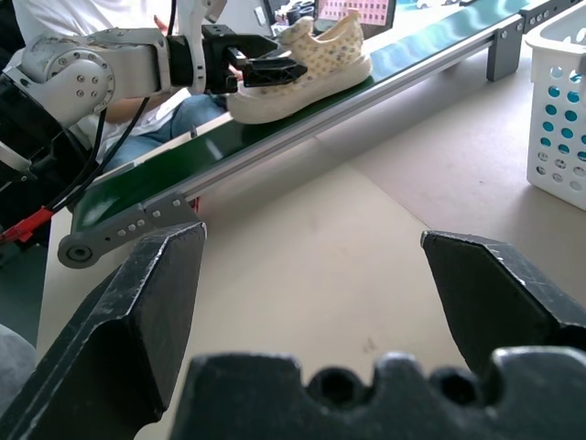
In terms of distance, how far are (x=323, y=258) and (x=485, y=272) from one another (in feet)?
0.84

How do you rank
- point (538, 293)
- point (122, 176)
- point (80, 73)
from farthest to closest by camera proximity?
point (122, 176), point (80, 73), point (538, 293)

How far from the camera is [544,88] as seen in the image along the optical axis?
0.25 metres

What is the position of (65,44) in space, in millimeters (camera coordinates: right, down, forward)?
(-179, -140, 285)

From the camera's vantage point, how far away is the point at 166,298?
0.233 ft

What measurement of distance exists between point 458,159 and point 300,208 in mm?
174

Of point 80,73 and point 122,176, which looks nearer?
point 80,73

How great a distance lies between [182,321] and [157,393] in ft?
0.06

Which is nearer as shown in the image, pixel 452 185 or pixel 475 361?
pixel 475 361

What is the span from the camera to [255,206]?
419 mm

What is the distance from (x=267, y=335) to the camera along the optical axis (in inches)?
11.33

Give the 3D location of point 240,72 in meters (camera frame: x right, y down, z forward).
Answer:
(-0.051, -0.157, 0.383)

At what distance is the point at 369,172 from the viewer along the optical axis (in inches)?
15.79

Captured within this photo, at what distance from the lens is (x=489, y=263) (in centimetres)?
7.2

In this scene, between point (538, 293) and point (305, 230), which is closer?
point (538, 293)

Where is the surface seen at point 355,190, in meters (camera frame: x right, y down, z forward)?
(0.072, -0.031, 0.386)

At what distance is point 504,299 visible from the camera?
6.9cm

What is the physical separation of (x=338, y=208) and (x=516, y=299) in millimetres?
309

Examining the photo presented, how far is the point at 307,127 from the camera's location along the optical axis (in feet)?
1.28

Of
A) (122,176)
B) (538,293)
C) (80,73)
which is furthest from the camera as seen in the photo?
(122,176)

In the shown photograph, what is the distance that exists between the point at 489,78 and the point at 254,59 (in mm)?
305

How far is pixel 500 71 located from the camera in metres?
0.44

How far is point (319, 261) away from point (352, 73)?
219 millimetres
